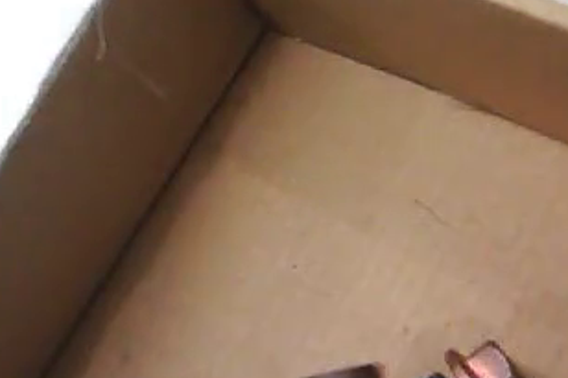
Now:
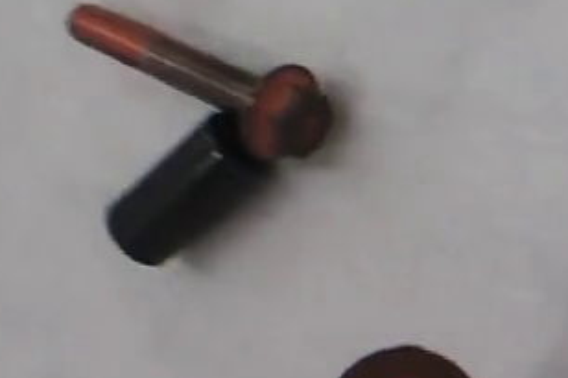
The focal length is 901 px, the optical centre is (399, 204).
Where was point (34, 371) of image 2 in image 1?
out of view
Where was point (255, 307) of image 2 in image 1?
out of view
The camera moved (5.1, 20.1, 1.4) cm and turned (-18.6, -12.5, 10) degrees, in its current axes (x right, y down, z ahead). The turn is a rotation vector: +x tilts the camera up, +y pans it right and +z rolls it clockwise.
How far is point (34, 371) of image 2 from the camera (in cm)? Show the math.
Match in image 1: out of view, so can't triangulate
Depth by eye ≈ 22.8 cm
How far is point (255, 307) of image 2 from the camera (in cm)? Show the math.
Match in image 1: out of view, so can't triangulate
Depth by eye ≈ 20.0 cm
